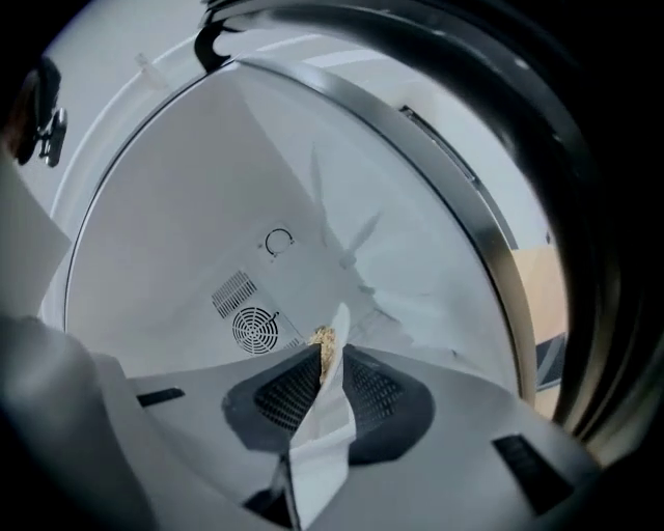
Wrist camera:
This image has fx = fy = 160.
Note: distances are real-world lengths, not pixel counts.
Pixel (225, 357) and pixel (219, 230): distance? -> 0.221 meters
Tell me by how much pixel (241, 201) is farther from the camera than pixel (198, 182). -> 0.064 meters
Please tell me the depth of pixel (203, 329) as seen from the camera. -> 0.232 meters
